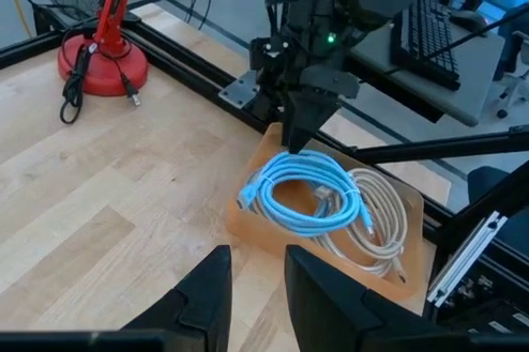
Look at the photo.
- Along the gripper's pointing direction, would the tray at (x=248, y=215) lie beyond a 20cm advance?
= yes
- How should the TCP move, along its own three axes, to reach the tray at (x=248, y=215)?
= right by 2.0cm; down by 11.7cm; forward by 30.8cm
